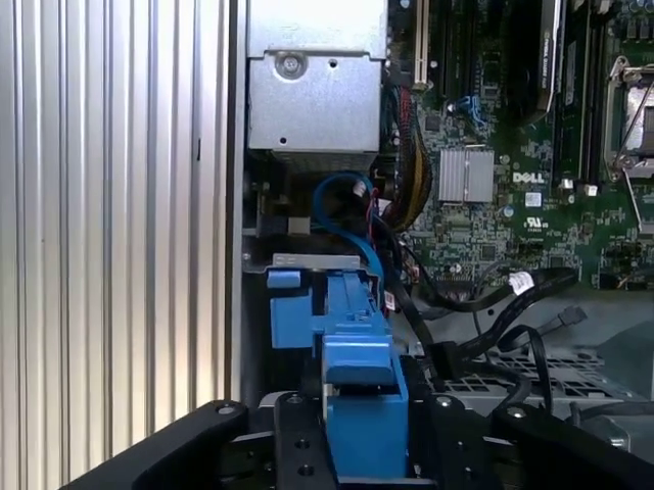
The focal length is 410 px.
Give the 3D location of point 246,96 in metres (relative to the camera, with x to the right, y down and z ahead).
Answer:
(-0.039, -0.073, 0.191)

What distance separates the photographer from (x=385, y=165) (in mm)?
327

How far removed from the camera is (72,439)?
0.372 meters

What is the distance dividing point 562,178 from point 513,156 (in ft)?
0.134

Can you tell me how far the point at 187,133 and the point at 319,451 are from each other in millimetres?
333

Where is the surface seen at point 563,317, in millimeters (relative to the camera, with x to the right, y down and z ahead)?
(198, 57, 336)

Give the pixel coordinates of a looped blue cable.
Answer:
(348,203)

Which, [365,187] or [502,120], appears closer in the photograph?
[365,187]

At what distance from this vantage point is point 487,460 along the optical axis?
8.8cm

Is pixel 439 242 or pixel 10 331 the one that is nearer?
pixel 439 242

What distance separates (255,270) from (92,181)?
240 mm

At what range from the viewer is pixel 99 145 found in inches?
14.06

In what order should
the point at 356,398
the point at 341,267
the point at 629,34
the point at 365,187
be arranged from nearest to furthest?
1. the point at 356,398
2. the point at 341,267
3. the point at 365,187
4. the point at 629,34

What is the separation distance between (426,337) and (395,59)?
222 millimetres

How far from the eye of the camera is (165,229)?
0.362 m

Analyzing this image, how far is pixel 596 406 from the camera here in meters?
0.235

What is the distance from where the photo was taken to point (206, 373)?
370 mm

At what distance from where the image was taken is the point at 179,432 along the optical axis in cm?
9.6
